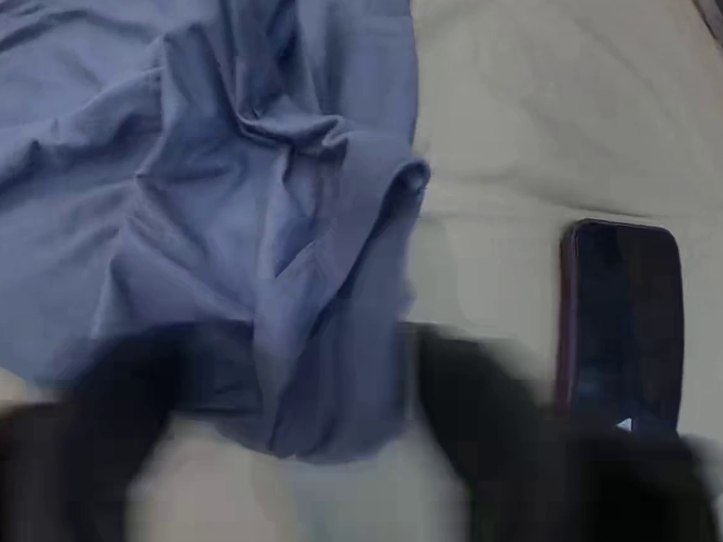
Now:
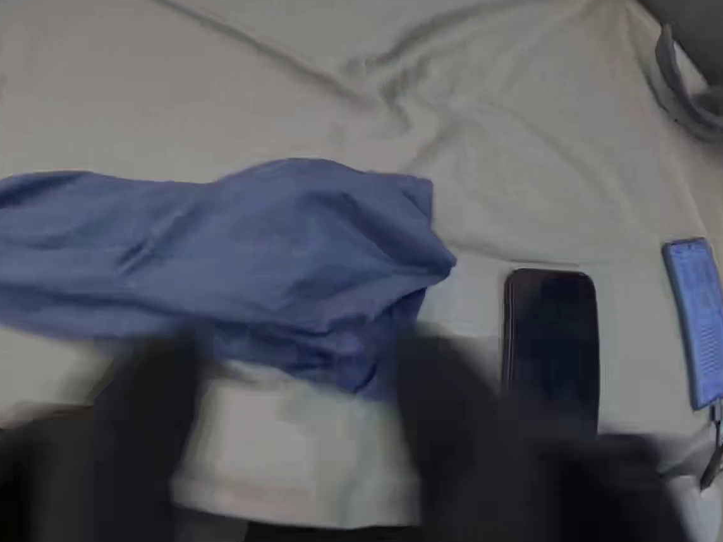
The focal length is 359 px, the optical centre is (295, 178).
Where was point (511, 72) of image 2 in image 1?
out of view
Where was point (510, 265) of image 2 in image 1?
[570, 213]
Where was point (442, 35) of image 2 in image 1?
out of view
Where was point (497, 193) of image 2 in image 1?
[541, 100]
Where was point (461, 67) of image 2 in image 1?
out of view
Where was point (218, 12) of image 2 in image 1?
out of view
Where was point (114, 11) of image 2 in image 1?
out of view
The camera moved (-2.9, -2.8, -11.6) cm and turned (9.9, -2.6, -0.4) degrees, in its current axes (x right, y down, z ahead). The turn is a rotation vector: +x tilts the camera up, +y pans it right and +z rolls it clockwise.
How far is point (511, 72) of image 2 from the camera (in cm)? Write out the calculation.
Same point in image 1: out of view, so can't triangulate
Depth by eye ≈ 37.0 cm
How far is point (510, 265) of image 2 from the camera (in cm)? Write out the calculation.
Same point in image 1: (570, 213)
Lens distortion: too large to triangulate
Depth by eye ≈ 25.0 cm
